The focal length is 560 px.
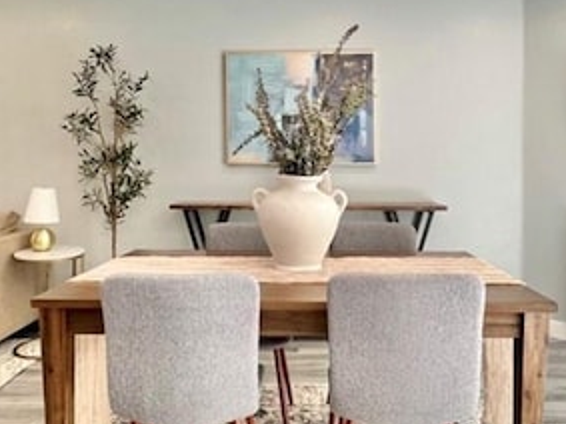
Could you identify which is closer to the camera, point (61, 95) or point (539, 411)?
point (539, 411)

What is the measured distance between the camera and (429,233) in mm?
4076

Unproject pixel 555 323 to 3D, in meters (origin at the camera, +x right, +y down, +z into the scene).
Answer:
(1.91, 0.76, 3.90)

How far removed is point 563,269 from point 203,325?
3.10 m

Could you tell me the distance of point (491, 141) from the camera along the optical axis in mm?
4002

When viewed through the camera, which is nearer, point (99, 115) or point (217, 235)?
point (217, 235)

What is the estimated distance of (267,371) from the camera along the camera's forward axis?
138 inches

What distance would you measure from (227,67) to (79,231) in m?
1.61

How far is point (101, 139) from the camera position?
4159 mm

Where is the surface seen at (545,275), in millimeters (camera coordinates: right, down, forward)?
(1870, 433, 3941)

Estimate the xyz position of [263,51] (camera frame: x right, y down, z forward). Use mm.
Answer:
(-134, -1185, 4029)

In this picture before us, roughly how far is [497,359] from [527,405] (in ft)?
2.36

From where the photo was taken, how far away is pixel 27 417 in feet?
9.21

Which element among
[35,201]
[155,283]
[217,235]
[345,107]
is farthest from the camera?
[35,201]

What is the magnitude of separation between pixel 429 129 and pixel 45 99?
281 cm

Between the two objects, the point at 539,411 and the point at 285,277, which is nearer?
the point at 539,411

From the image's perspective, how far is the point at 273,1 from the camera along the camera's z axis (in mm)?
4004

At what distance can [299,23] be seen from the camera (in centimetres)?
400

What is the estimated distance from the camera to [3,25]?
162 inches

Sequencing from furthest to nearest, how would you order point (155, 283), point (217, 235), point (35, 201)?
1. point (35, 201)
2. point (217, 235)
3. point (155, 283)

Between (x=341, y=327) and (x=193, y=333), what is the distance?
42 cm

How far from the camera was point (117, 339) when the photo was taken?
5.52ft

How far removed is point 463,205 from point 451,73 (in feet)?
3.18
